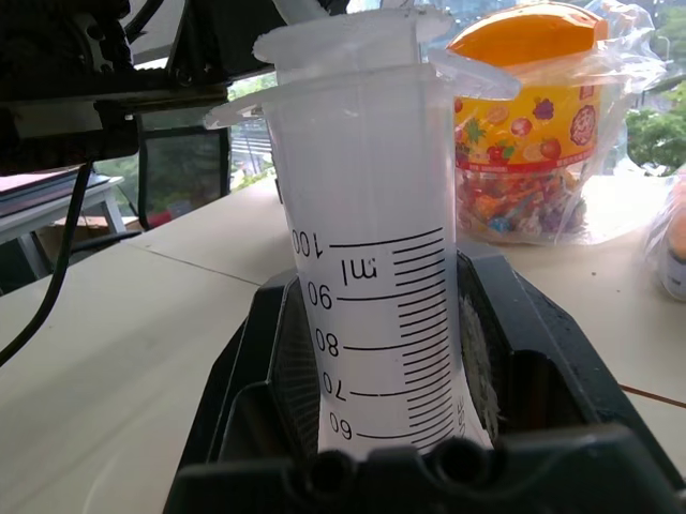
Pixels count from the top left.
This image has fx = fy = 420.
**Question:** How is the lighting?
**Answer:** Bright daylight comes through the windows behind, leaving the outside view washed out and the black equipment dark.

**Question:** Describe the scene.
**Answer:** A black gripper is around a large translucent plastic syringe with black ml markings, above a pale tabletop. Behind it is a colorful container with an orange lid wrapped in clear plastic. Windows with greenery outside are in the background.

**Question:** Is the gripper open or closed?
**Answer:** The gripper is partly open, with its black fingers on either side of a plastic syringe.

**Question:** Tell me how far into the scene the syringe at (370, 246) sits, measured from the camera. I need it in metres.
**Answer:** 0.074

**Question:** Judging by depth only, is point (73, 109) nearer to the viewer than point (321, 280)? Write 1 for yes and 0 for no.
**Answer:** 0

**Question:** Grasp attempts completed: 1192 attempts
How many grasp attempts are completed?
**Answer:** 1192 grasp attempts have been completed.

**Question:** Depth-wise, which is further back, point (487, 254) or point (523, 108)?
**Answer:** point (523, 108)

